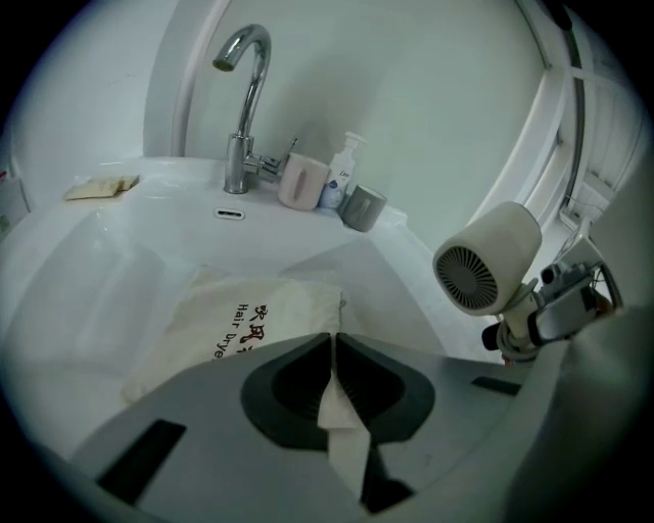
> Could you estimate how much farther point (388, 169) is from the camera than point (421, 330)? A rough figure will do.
Around 0.28 m
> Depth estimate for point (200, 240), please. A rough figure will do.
Around 0.24 m
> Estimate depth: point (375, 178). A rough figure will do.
Around 0.50 m
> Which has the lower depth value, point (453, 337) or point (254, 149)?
Point (453, 337)
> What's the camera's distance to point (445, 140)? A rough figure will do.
Around 0.46 m
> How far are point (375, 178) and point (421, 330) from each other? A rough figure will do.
Around 0.49 m
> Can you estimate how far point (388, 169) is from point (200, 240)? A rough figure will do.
Around 0.60 m
